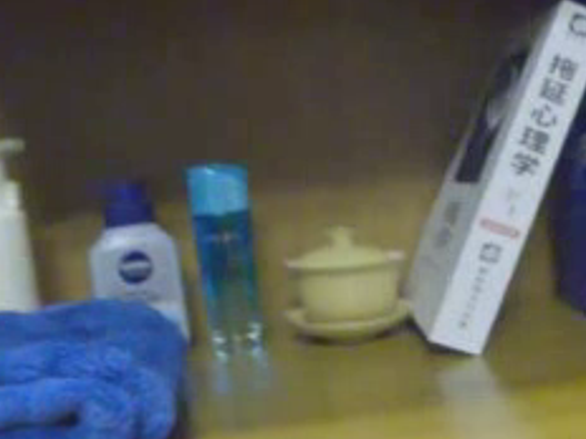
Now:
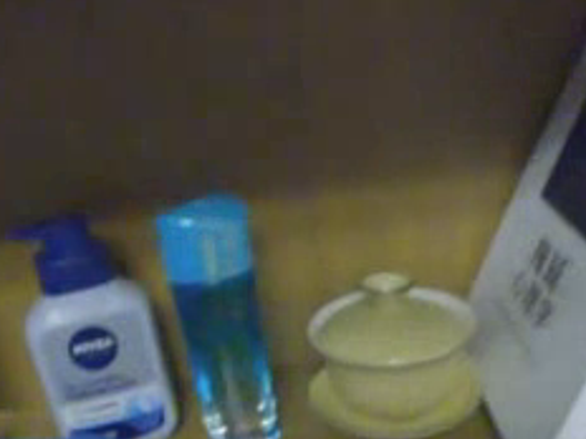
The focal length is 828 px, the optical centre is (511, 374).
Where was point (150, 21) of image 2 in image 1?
[191, 70]
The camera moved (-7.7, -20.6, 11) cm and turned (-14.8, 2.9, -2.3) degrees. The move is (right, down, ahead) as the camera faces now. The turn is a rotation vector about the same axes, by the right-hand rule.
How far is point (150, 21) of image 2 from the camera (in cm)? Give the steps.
Match in image 1: (191, 70)
Lens distortion: too large to triangulate
Depth by eye: about 34.3 cm
